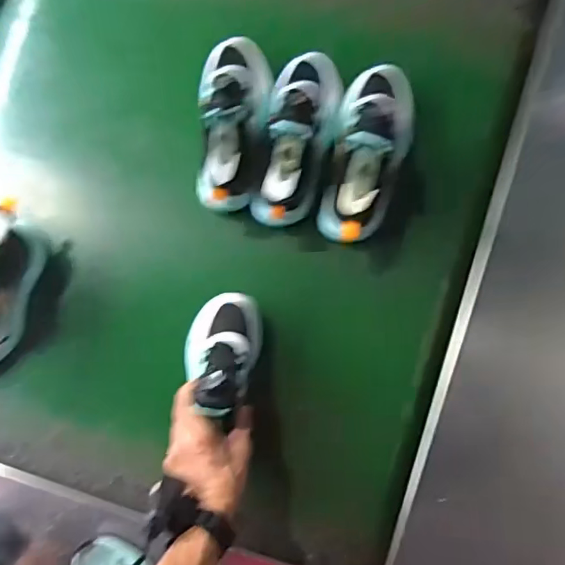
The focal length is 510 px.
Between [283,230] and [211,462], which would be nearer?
[211,462]

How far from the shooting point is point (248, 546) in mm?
588

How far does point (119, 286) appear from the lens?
66.8 cm

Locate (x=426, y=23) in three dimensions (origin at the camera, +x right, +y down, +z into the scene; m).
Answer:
(0.165, -0.302, 0.691)

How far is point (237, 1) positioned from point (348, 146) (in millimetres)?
312

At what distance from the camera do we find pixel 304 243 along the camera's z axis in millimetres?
675

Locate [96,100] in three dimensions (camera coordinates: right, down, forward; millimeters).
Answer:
(-274, -258, 752)

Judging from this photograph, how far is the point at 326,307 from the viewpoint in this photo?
67.9 cm

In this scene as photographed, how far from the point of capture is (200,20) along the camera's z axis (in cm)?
76.1

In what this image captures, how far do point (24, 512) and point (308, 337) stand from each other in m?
0.457

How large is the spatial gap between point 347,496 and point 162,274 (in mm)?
377

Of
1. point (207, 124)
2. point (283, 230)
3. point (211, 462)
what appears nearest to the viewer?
point (211, 462)

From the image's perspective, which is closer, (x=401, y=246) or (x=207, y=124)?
(x=207, y=124)

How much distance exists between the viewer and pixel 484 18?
0.680 m

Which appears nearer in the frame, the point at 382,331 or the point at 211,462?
the point at 211,462

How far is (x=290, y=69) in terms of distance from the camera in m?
0.688

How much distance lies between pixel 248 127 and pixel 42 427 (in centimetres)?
46.5

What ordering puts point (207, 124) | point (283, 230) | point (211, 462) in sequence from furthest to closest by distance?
point (283, 230), point (207, 124), point (211, 462)

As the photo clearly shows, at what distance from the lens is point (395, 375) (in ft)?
2.213

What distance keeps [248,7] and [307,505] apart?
2.223ft

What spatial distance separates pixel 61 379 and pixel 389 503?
458mm

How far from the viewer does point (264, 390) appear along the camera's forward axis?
2.135ft

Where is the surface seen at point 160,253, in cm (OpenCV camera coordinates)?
(-17.0, -3.6, 69.2)
